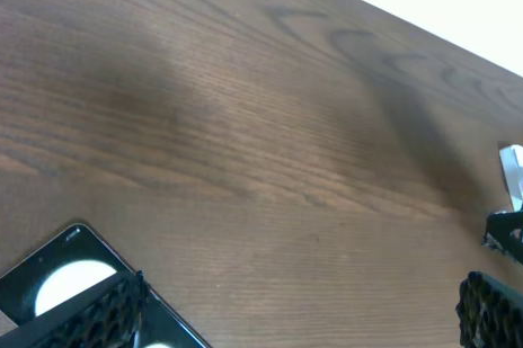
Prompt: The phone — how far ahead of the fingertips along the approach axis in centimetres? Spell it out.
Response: fourteen centimetres

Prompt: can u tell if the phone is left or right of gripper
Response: left

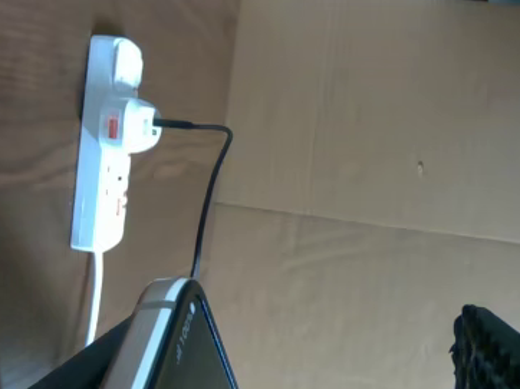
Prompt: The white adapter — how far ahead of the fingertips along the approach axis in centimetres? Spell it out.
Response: thirty-two centimetres

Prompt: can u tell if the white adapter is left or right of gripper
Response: left

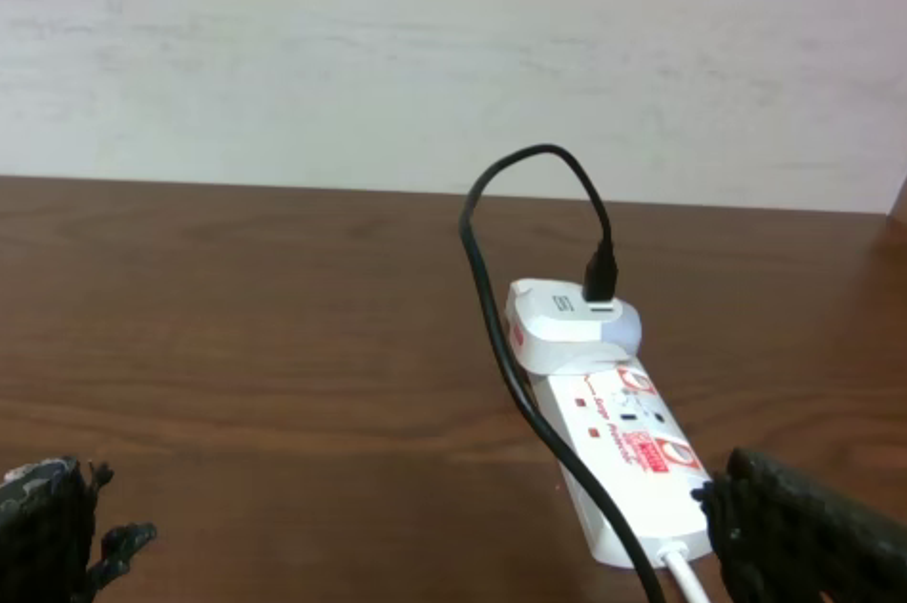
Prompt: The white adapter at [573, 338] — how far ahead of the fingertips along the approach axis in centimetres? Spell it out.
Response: twenty-two centimetres

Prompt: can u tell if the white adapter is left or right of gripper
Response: right

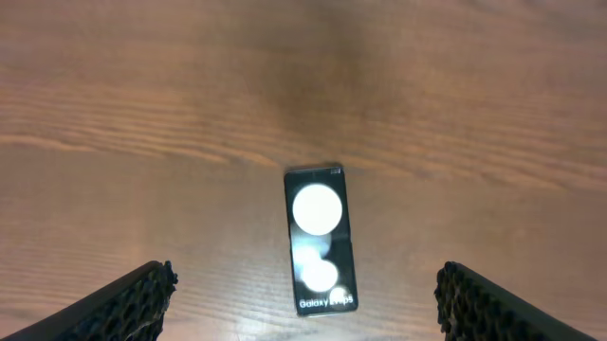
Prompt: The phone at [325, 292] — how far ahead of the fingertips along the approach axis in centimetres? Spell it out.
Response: seventeen centimetres

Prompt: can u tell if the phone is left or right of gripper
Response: right

